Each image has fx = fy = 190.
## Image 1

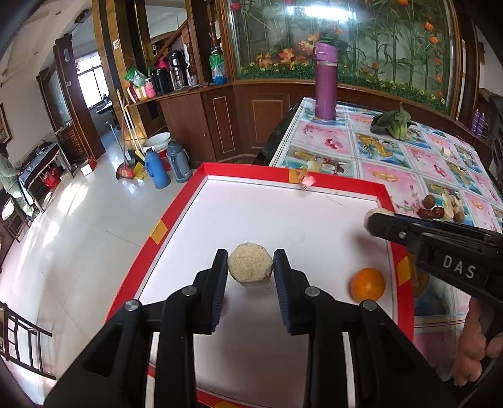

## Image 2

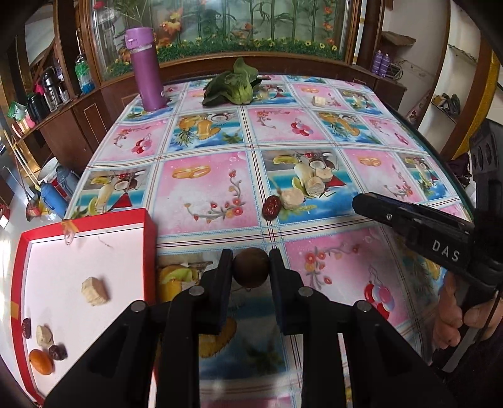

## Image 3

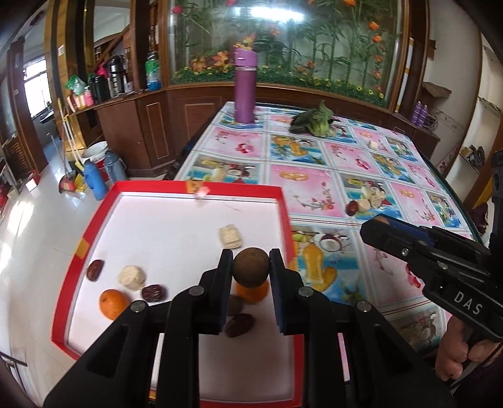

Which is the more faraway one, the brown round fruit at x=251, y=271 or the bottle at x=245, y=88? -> the bottle
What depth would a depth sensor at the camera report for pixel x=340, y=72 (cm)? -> 106.5 cm
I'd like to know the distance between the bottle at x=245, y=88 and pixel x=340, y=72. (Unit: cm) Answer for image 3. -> 114.9 cm
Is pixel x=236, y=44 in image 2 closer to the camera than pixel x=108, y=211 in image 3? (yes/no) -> no
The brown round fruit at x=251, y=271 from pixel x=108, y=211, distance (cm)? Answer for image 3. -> 25.3 cm
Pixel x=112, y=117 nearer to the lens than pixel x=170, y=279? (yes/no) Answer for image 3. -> no
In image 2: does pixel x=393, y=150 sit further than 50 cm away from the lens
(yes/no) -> no
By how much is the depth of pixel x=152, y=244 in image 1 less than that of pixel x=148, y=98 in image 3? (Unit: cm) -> 89.2 cm
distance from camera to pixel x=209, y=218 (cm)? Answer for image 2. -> 21.1 cm
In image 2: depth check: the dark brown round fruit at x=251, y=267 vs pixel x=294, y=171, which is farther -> pixel x=294, y=171
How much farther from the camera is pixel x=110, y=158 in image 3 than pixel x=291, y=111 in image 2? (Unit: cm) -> 82.0 cm
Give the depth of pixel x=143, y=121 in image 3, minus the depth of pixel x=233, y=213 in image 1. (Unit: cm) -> 93.7 cm
